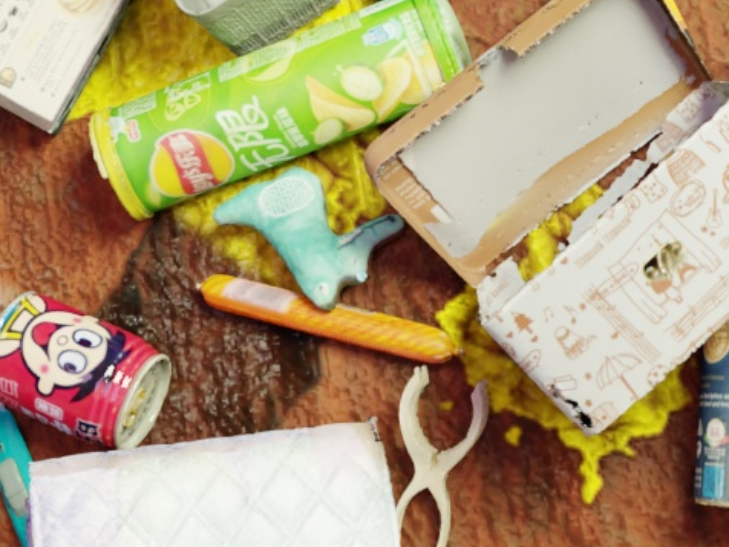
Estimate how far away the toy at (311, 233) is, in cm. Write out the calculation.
Opposite edges: (249, 185), (365, 281)
True size ≈ 8.8 cm
Size in the image = sqrt((365 - 249)^2 + (281 - 185)^2) = 151 px
Focal length ≈ 1410 px
Distance = focal length * true size / size in the image = 1410 * 8.8 / 151 = 82.2 cm
